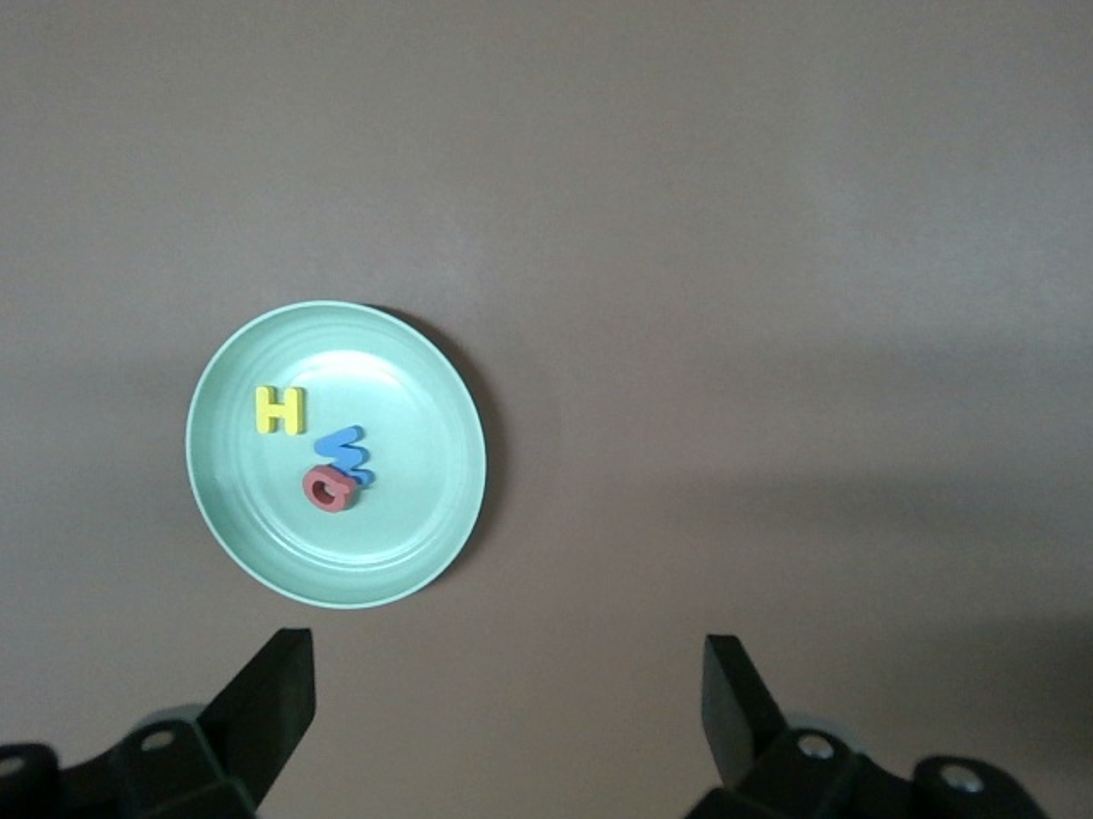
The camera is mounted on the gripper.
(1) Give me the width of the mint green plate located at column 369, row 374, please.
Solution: 19.8 cm
